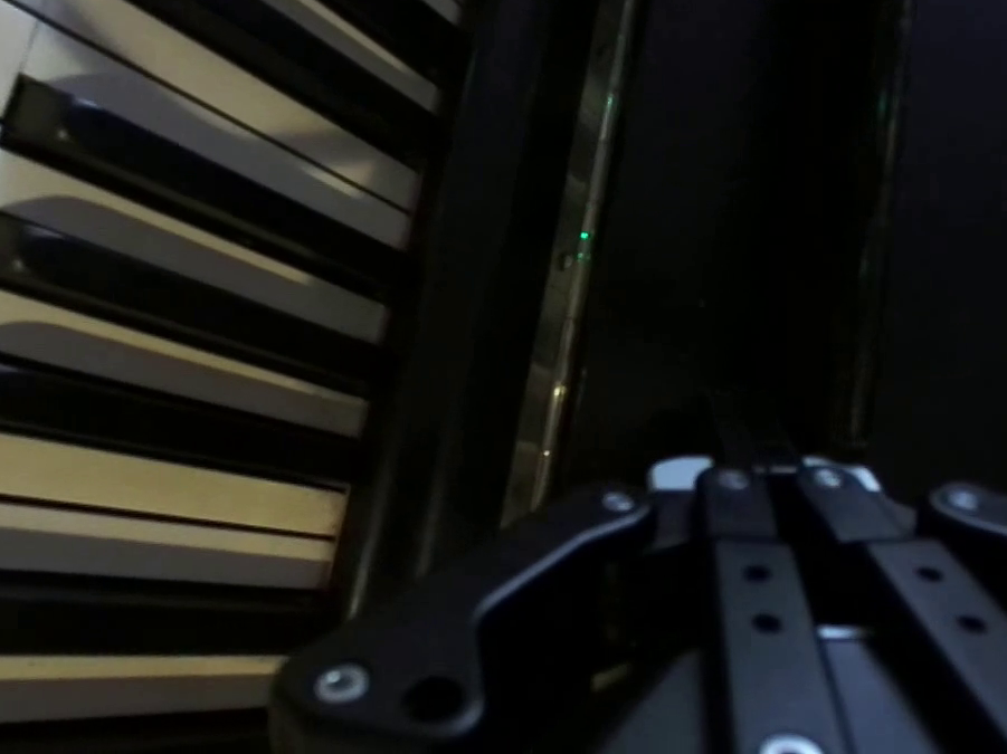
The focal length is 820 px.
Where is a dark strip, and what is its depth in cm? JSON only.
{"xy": [58, 130], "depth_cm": 16.5}
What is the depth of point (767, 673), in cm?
7.9
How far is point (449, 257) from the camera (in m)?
0.23
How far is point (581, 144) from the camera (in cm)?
21.9
